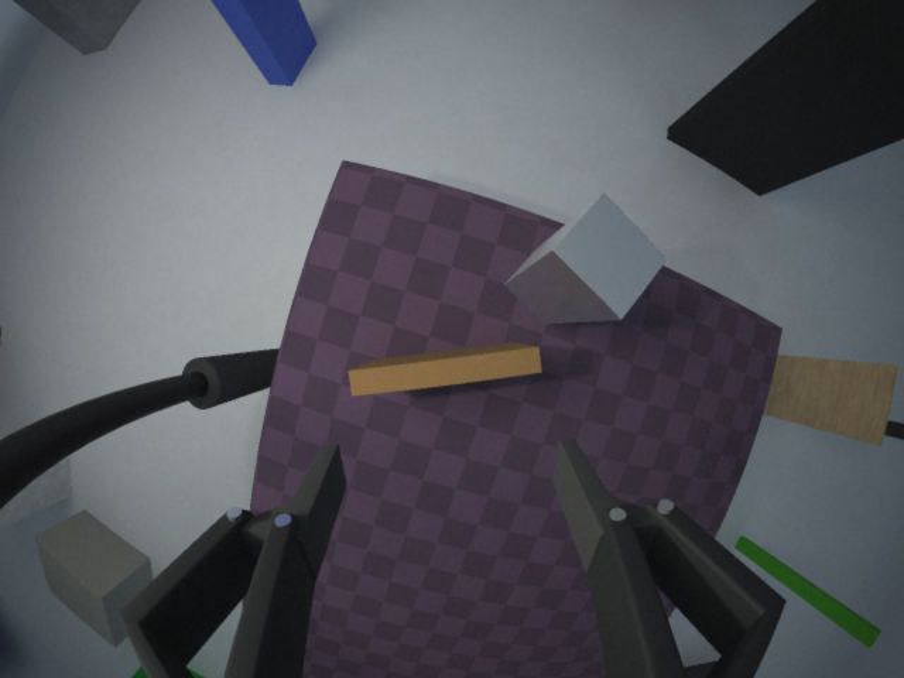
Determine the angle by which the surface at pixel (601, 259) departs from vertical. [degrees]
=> 90
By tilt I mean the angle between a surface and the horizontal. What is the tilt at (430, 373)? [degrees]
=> 0
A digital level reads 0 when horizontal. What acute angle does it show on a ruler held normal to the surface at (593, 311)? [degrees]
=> 0
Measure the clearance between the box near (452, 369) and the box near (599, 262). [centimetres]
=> 5.5
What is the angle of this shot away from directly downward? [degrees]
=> 2
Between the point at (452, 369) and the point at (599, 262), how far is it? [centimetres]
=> 19.1
